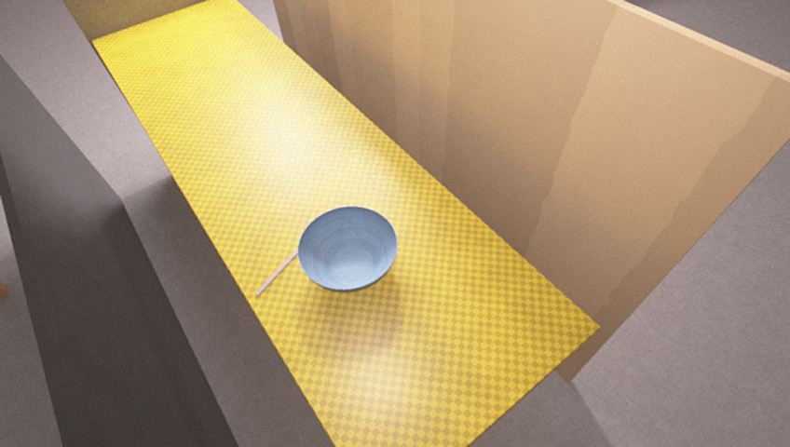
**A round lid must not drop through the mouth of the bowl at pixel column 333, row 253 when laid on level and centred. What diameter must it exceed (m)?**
0.21m

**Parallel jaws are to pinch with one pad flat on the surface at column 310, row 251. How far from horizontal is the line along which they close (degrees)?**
37°

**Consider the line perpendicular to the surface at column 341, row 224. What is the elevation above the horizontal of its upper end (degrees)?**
38°

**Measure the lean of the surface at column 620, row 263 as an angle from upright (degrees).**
0°

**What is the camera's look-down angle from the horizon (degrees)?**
53°

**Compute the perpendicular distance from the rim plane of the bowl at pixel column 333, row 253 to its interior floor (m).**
0.08m

